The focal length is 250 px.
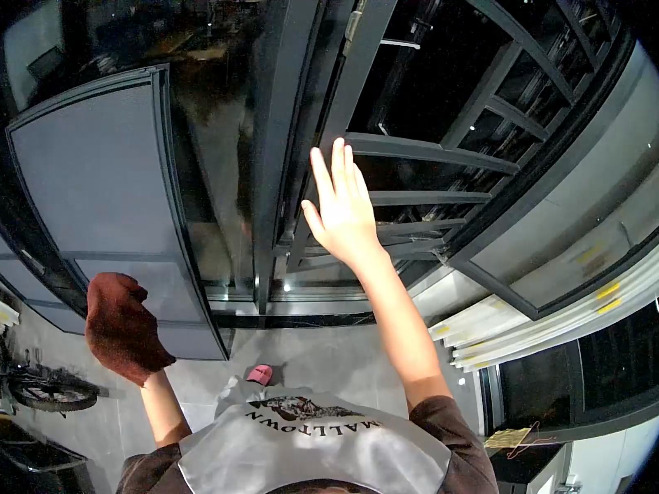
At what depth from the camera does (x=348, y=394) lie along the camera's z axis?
1.24 metres

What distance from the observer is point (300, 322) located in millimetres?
1326

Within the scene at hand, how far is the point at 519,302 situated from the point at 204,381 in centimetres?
148.8

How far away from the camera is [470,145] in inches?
23.86

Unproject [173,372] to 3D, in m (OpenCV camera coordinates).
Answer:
(-0.765, 0.616, 0.960)

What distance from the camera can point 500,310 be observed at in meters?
1.04

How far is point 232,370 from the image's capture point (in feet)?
3.76

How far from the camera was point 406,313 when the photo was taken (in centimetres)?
31.4

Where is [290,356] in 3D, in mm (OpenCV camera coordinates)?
(-204, 583, 1249)

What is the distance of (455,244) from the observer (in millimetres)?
753

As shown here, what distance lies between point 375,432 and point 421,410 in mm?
75

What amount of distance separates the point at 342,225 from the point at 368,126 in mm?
856

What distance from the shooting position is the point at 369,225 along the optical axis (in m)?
0.31

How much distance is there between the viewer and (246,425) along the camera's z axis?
20.8cm

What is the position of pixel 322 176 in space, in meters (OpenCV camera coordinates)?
(-0.008, -0.083, 0.292)
